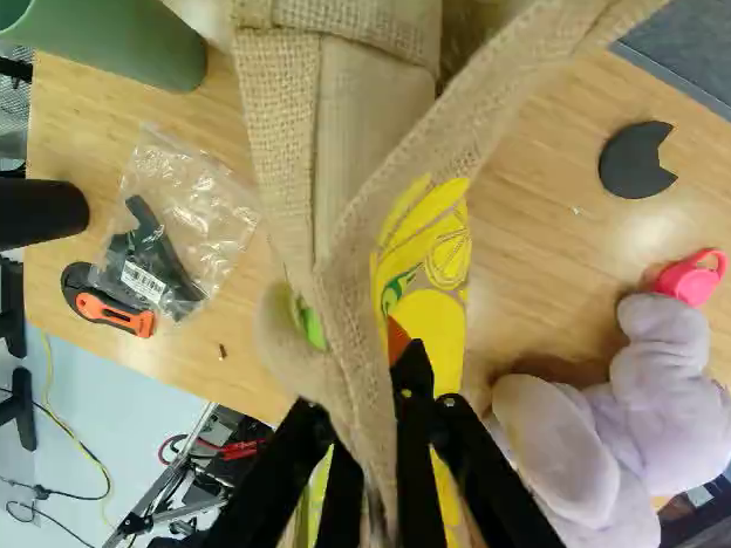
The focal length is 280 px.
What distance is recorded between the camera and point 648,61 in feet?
0.966

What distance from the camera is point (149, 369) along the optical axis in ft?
1.430

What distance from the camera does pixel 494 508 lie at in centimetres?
8.2

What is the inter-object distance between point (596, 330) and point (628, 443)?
0.128 m

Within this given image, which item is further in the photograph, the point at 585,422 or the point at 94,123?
the point at 94,123

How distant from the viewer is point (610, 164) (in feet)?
0.914

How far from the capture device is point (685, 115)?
0.855 ft

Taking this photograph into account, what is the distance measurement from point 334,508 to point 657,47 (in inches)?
19.03

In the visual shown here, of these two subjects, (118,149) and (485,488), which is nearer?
(485,488)

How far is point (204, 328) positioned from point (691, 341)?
1.888 feet

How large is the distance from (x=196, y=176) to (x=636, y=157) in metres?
0.478

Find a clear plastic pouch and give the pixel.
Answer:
[212,197]

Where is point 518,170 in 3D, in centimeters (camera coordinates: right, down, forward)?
(16.6, -11.2, 29.7)

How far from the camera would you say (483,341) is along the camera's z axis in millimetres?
356

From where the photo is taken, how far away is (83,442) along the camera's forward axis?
1521 millimetres

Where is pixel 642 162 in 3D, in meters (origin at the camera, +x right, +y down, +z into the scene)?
(0.282, -0.114, 0.268)

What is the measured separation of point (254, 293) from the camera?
37.7cm

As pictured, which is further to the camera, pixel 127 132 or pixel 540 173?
pixel 127 132
